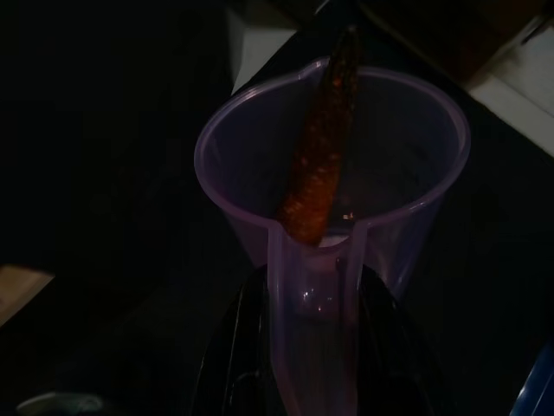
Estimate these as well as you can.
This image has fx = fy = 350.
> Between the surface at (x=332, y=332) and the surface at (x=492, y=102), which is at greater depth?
The surface at (x=492, y=102)
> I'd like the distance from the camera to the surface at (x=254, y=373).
Around 7.0 centimetres
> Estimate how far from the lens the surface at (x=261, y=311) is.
Around 8.4 centimetres
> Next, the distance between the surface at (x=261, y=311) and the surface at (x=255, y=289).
Around 0.8 centimetres
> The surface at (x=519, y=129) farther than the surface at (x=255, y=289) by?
Around 62.7 centimetres
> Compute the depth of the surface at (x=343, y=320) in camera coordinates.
Around 9.2 centimetres
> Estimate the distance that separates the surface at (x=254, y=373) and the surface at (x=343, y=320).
Around 3.2 centimetres
